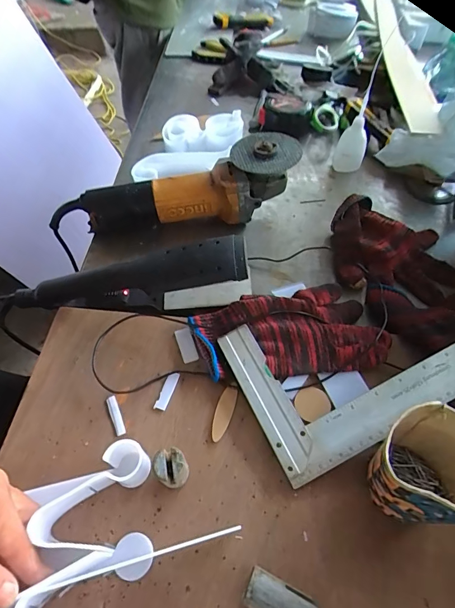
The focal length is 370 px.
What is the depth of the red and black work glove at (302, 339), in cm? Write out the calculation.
Endpoints: (198, 353), (386, 331)
Physical size ≈ 19.7 cm
Size in pixels = √((386 - 198)² + (353 - 331)²) = 189 px
Depth = focal length · physical size / size in pixels = 370 · 19.7 / 189 = 38.6 cm
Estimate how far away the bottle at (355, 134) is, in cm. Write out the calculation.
Endpoints: (397, 25), (336, 172)
Physical size ≈ 23.4 cm
Size in pixels = √((397 - 336)² + (172 - 25)²) = 159 px
Depth = focal length · physical size / size in pixels = 370 · 23.4 / 159 = 54.5 cm
